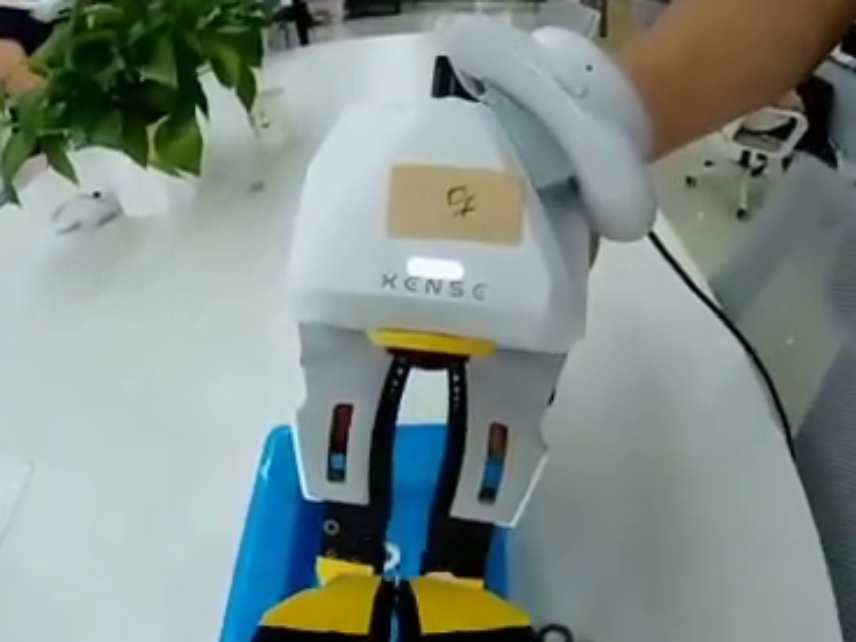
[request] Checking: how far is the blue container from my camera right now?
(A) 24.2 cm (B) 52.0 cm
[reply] (A)
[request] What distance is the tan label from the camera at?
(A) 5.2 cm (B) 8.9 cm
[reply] (B)
